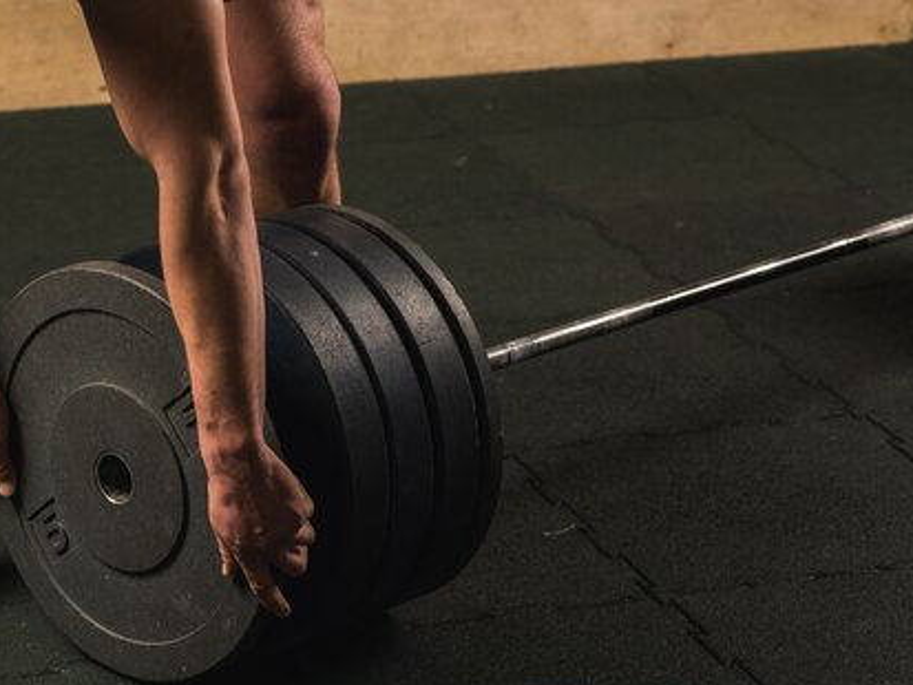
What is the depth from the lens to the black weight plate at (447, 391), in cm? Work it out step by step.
Edges: (348, 207), (447, 580)
Physical size across the view ≈ 38.1 cm
Size in pixels = √((447 - 348)² + (580 - 207)²) = 386 px
Focal length ≈ 2190 px
Depth = focal length × physical size / size in pixels = 2190 × 38.1 / 386 = 216.2 cm
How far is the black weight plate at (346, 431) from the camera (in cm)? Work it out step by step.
Edges: (351, 210), (368, 607)
Physical size across the view ≈ 38.2 cm
Size in pixels = √((368 - 351)² + (607 - 210)²) = 397 px
Depth = focal length × physical size / size in pixels = 2190 × 38.2 / 397 = 210.7 cm
